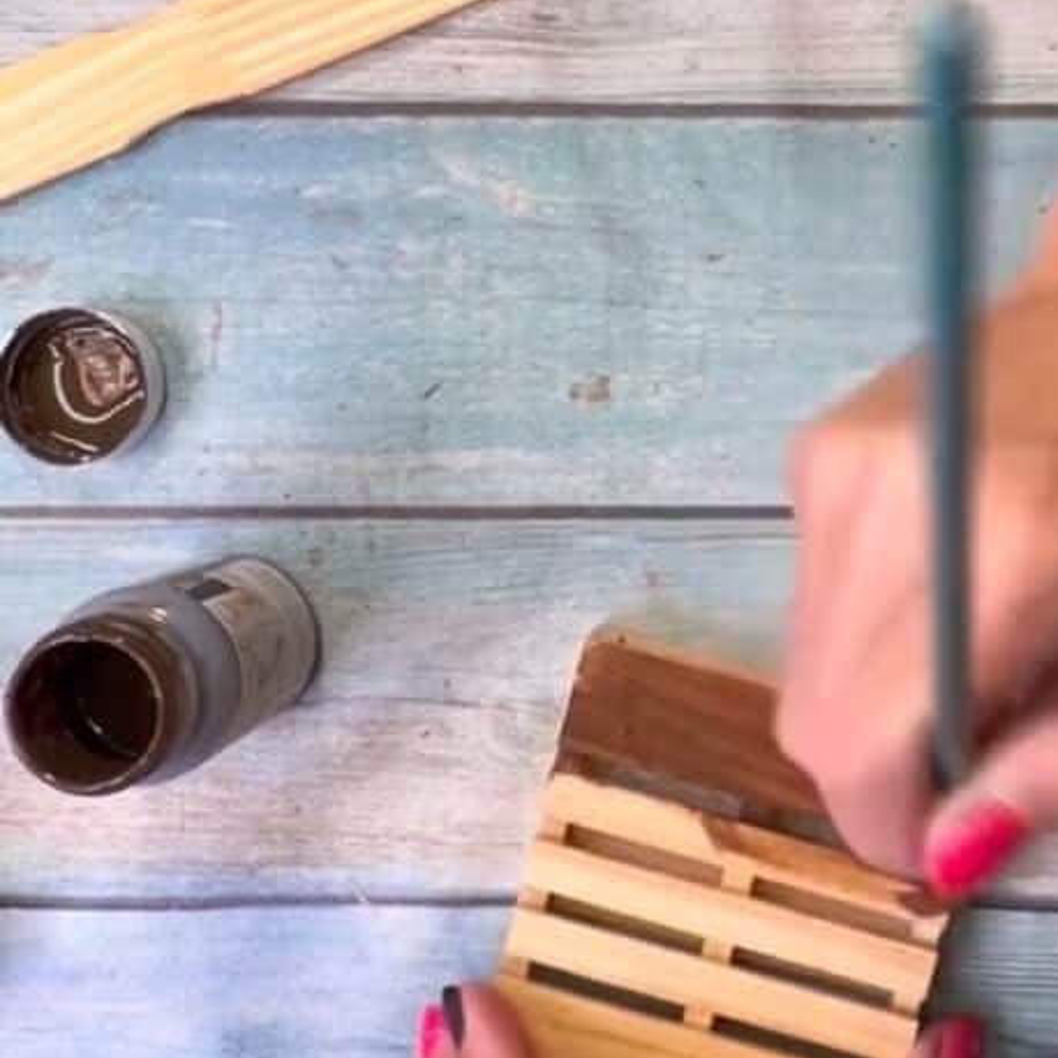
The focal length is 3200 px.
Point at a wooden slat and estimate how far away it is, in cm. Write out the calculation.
Pixel: (717, 918)
Edges: (527, 872), (925, 971)
Apparent size = √((925 - 527)² + (971 - 872)²) = 410 px
Physical size ≈ 8.7 cm
Distance from the camera = focal length × physical size / apparent size = 3200 × 8.7 / 410 = 67.9 cm
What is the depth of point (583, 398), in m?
0.70
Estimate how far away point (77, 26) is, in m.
0.71
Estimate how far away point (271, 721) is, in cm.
70.1
